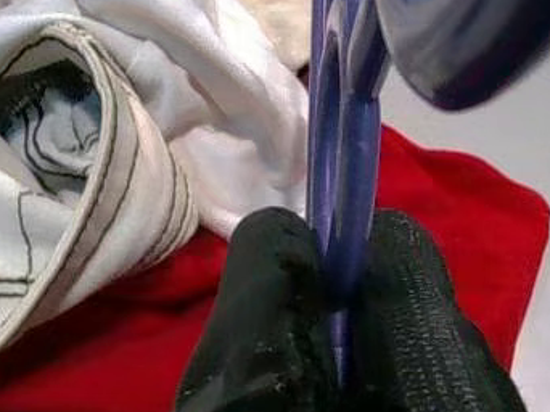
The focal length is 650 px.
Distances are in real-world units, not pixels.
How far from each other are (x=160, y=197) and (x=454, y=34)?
0.119 m

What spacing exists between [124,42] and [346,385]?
15.5 cm

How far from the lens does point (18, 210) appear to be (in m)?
0.166

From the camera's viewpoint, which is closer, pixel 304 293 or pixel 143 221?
pixel 304 293

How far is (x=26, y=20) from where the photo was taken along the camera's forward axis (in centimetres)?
19.0

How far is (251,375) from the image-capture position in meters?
0.059

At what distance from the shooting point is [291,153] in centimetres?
22.4

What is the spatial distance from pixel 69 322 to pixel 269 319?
0.400ft

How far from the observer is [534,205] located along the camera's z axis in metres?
0.311

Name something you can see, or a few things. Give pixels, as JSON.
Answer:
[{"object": "hanger", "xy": [330, 60]}]

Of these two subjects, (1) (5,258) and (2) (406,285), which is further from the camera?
(1) (5,258)

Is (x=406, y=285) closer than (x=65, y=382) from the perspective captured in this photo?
Yes

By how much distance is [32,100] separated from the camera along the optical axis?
0.739 ft

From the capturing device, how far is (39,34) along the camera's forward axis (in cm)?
19.2

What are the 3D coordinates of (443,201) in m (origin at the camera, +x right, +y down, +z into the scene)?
(0.074, -0.001, 0.287)

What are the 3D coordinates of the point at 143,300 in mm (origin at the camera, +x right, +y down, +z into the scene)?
(-37, 27, 183)

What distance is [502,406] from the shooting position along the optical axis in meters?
0.060

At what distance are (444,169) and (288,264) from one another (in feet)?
0.822
